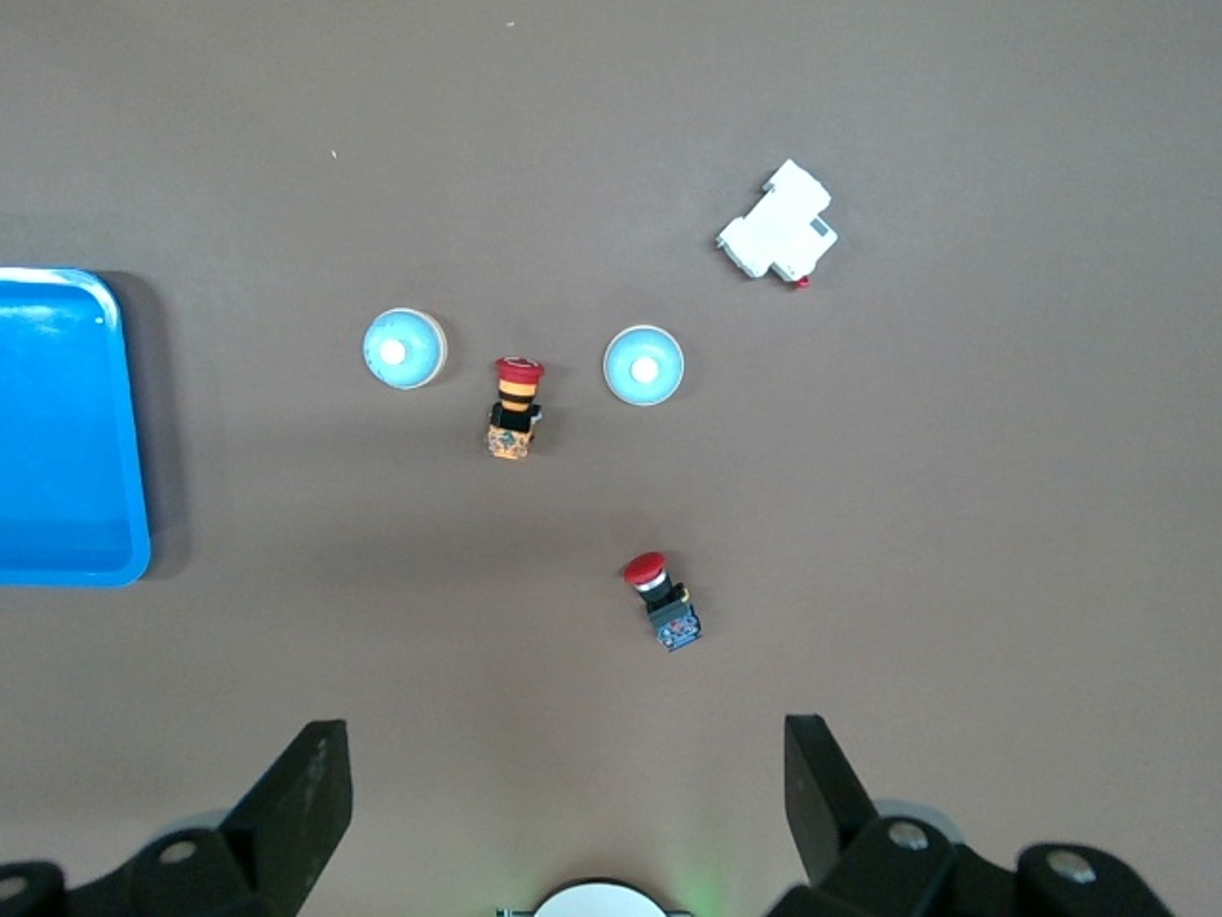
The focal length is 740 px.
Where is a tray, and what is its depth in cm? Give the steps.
Position in the image: (67, 430)
Opposite edges: (76, 270), (76, 585)
Size in pixels = 585 - 270 = 315 px
Actual size ≈ 26.3 cm
Distance from the camera = focal length × actual size / size in pixels = 740 × 26.3 / 315 = 61.8 cm
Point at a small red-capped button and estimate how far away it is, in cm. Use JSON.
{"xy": [512, 409], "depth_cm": 58.6}
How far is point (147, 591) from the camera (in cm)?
65.7
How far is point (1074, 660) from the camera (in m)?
0.641
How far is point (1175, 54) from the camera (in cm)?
53.7
